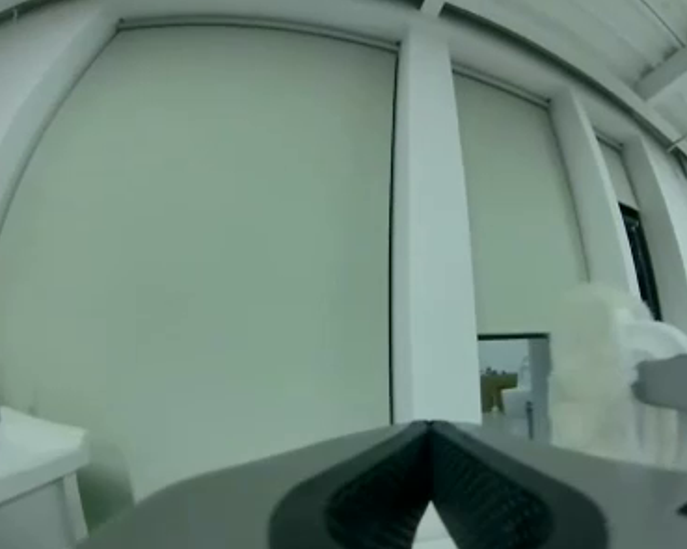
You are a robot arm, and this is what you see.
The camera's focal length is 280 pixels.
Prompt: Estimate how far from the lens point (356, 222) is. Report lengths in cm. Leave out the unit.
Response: 98.9

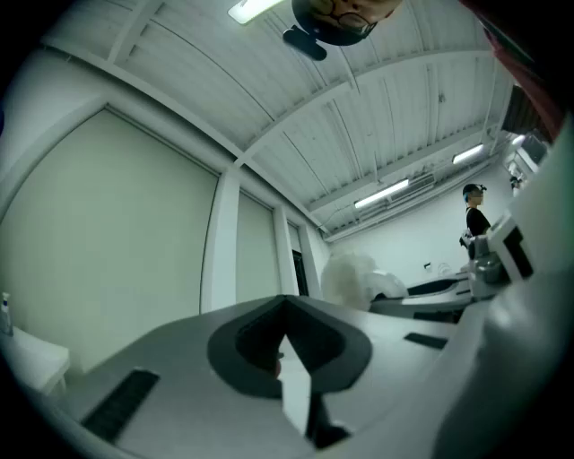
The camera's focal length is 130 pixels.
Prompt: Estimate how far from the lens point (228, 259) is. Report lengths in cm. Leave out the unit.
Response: 104.0

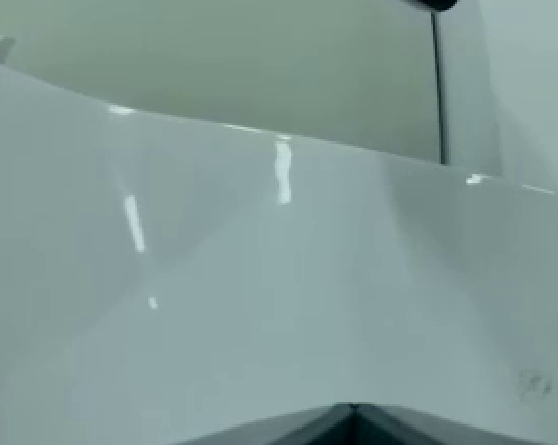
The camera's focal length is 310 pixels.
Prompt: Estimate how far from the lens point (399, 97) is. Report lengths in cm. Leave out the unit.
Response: 53.9

